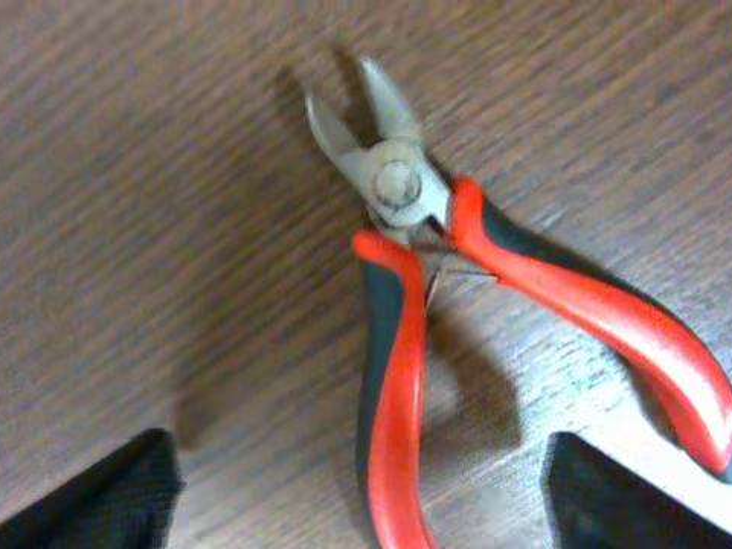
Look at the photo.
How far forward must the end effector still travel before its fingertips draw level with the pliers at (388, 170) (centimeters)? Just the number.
1.3
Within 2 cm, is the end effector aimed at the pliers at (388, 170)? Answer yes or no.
No.
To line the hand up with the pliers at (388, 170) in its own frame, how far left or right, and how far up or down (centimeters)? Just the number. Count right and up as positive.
(0.6, 5.2)
